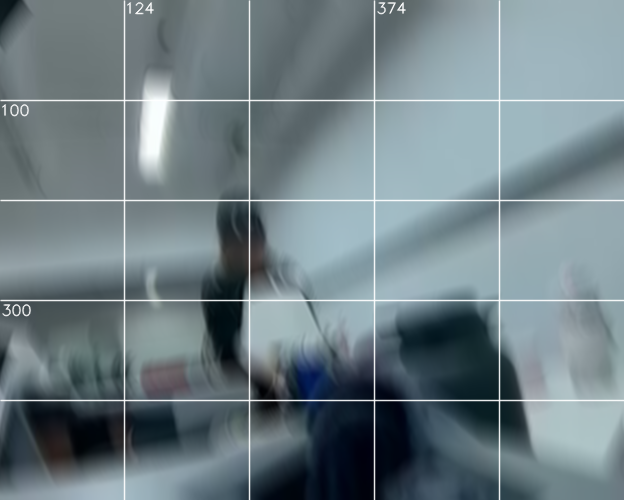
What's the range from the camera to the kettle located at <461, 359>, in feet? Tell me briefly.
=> Estimated at 0.9 ft.
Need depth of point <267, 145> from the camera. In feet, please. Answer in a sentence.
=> The camera is 11.9 ft from point <267, 145>.
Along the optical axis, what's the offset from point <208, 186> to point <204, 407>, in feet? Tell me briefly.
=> Approximately -13.8 ft.
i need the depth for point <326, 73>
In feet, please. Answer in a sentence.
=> It's 9.1 ft away.
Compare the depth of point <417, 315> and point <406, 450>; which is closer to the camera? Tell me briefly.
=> Point <406, 450>, I think.
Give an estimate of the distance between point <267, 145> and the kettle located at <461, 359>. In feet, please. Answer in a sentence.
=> It comes to 11.9 ft.
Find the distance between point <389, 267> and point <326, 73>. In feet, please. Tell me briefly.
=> Around 6.0 ft, point to point.
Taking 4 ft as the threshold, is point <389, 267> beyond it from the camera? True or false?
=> True.
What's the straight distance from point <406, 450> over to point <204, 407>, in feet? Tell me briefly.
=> Approximately 0.4 ft.
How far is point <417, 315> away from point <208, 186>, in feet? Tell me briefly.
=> Close to 14.5 ft.
